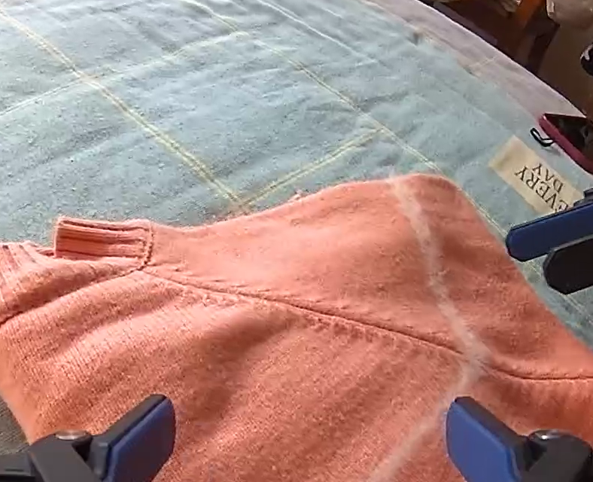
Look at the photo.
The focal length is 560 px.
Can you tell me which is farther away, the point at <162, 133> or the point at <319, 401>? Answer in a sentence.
Comparing the point at <319, 401> and the point at <162, 133>, the more distant object is the point at <162, 133>.

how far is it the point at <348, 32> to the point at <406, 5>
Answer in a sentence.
The actual distance between the point at <348, 32> and the point at <406, 5> is close to 5.6 inches.

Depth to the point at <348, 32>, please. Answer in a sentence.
From where the picture was taken, the point at <348, 32> is about 18.2 inches away.

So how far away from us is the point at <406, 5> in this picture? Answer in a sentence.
The z-distance from the camera to the point at <406, 5> is 22.0 inches.

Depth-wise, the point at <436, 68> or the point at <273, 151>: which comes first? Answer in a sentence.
In the depth comparison of the point at <436, 68> and the point at <273, 151>, the closer one is the point at <273, 151>.

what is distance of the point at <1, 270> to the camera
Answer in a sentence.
The distance between the lens and the point at <1, 270> is 7.3 inches.

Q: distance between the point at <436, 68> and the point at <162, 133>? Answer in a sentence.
The actual distance between the point at <436, 68> and the point at <162, 133> is close to 10.8 inches.

